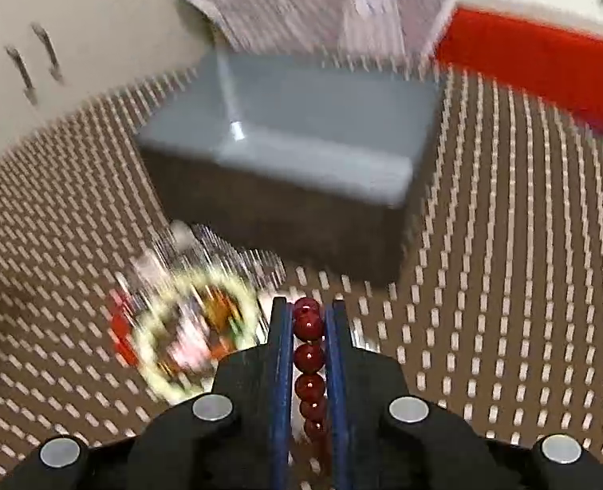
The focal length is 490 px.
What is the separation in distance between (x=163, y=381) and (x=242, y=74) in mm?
187

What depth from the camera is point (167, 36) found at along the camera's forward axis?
1.031 metres

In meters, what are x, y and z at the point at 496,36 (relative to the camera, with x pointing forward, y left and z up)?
(1.165, -0.527, 0.549)

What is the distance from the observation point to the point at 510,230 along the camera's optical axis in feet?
0.866

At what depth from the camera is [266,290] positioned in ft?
0.832

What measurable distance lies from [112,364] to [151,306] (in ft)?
0.120

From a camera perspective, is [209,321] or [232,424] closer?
[232,424]

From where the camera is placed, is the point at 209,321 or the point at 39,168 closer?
the point at 209,321

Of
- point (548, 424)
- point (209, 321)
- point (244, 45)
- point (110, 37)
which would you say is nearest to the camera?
point (548, 424)

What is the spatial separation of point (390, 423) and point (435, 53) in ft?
4.546

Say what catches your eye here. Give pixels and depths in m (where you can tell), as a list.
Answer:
- empty grey box (300, 156): 0.312 m
- red bead bracelet (308, 367)

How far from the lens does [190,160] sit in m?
0.230

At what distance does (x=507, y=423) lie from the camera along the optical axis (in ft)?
0.645

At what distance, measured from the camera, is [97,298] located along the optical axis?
0.847 feet

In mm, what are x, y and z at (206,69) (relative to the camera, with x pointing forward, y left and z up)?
(278, 57, 104)

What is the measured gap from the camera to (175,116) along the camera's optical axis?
249 mm

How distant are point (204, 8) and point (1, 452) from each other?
105.9 cm

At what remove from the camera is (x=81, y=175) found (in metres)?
0.325
